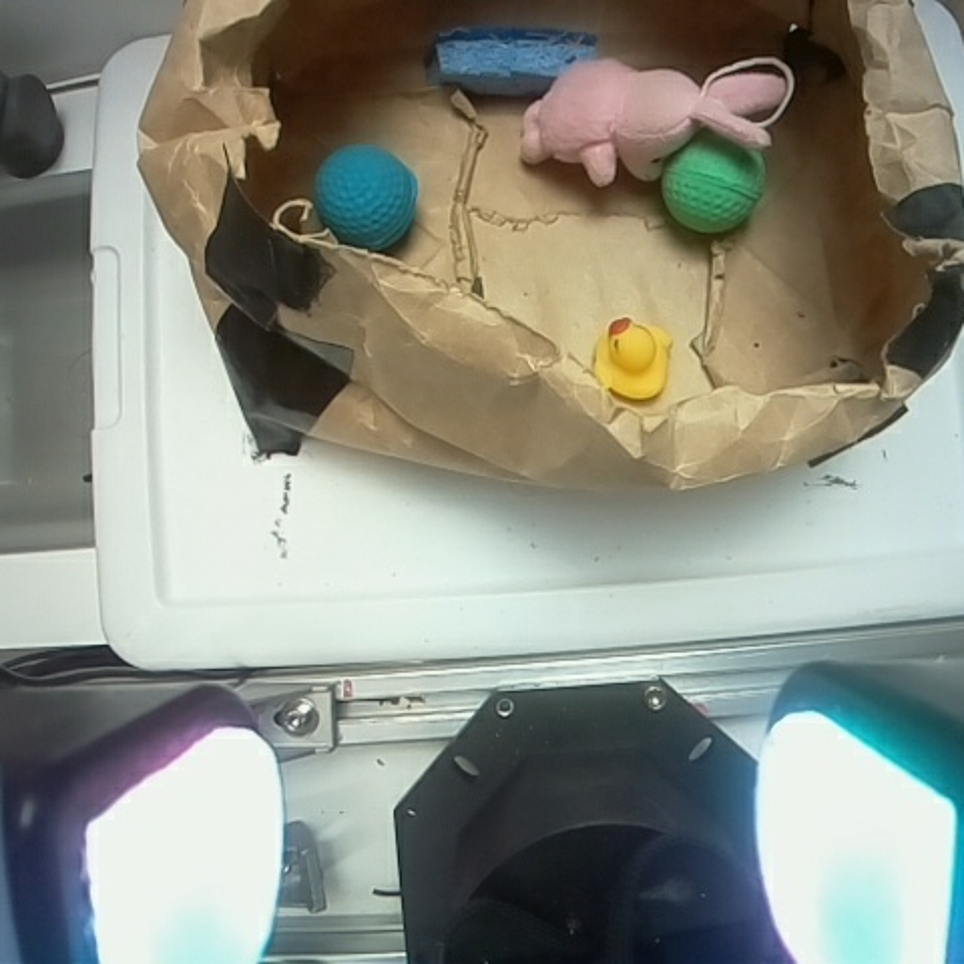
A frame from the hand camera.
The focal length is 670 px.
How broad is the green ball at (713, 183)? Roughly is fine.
Approximately 4 centimetres

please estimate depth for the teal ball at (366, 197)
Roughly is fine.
Approximately 25 centimetres

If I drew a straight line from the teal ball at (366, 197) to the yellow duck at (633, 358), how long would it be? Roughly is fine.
Approximately 12 centimetres

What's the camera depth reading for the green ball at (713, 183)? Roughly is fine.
Approximately 25 centimetres

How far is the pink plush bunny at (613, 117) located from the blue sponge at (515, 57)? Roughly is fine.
Approximately 6 centimetres

